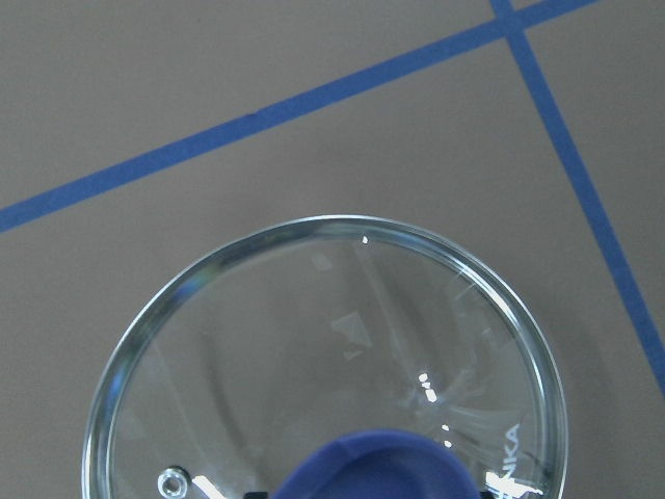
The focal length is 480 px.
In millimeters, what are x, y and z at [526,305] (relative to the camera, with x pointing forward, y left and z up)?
(230, -93, -26)

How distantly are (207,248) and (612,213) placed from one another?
0.195m

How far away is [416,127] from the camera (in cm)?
23.0

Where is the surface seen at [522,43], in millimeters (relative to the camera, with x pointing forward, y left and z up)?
(235, -93, 102)

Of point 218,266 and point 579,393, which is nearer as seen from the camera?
point 218,266

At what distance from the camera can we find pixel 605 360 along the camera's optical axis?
231mm

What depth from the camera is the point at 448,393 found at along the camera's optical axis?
0.707ft

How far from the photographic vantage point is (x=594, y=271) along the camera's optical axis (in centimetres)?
23.3

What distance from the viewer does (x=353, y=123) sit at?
228 mm

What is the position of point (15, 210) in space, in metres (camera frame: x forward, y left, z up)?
(0.217, 0.144, 0.019)

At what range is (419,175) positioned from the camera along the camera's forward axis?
229 mm

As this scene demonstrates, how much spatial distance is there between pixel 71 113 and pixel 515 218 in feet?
0.700

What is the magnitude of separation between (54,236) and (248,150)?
9.6 centimetres

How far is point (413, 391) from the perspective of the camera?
0.216m

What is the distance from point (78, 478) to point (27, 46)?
198mm

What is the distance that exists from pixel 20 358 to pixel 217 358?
0.089 m

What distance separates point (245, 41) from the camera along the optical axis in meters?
0.227

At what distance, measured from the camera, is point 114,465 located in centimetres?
20.3

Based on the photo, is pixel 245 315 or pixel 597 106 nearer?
pixel 245 315

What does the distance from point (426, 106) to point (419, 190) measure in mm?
41
